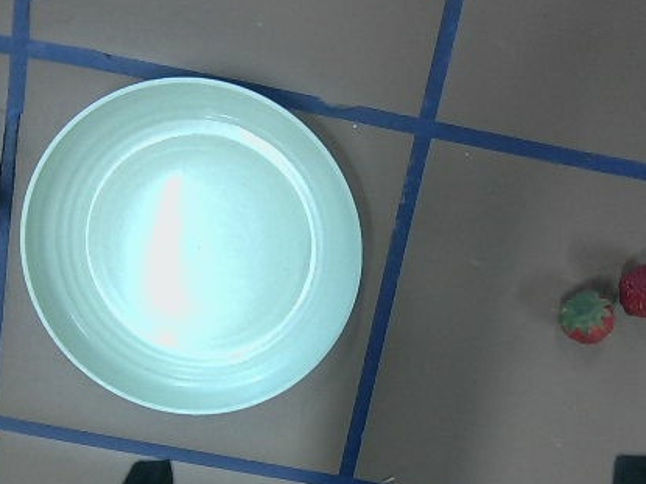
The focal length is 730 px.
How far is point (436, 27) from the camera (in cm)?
41.5
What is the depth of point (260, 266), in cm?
44.1
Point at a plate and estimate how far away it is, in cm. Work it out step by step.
Position in the image: (190, 234)
Edge pixels: (21, 245), (360, 245)
Size in the image = 360 - 21 = 339 px
Actual size ~ 19.5 cm
Distance from the camera = focal length * actual size / size in the image = 730 * 19.5 / 339 = 42.0 cm
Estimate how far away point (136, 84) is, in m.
0.397
